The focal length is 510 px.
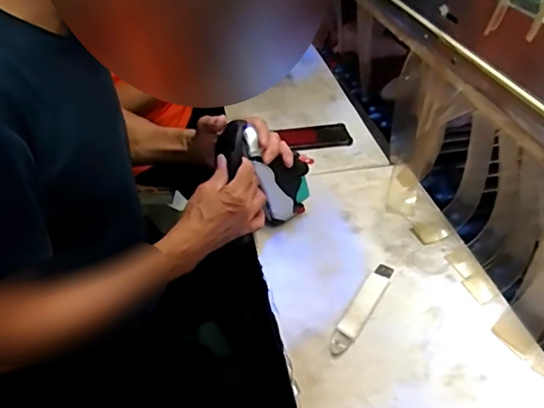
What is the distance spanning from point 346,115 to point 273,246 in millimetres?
535

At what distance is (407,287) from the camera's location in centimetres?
67.7

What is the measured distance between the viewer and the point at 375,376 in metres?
0.572

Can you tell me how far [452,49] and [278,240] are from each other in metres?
0.374

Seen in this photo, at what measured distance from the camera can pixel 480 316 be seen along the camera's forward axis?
2.086 feet

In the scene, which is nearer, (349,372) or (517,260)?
(349,372)

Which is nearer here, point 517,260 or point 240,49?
point 517,260

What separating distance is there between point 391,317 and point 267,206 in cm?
23.7

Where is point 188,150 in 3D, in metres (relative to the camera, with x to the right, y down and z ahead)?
(-0.133, -0.084, 0.808)

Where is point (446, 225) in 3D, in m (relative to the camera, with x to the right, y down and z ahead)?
(0.267, 0.034, 0.781)

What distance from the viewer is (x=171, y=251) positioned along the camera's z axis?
1.999 feet

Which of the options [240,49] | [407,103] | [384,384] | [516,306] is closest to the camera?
[384,384]

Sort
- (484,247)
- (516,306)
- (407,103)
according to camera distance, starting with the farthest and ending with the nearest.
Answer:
(407,103) > (484,247) > (516,306)

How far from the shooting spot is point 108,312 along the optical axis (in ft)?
1.989

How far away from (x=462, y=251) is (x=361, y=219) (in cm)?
15.6

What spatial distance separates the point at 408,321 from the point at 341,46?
1.059 m

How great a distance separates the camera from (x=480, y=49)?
109.1 centimetres

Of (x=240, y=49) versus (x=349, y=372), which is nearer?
(x=349, y=372)

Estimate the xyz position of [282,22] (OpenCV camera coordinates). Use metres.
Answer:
(0.027, -0.463, 1.302)

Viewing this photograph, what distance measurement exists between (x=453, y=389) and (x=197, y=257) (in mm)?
331

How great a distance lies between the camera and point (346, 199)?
842mm

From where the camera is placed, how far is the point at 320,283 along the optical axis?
2.278 ft

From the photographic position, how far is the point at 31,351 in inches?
21.76
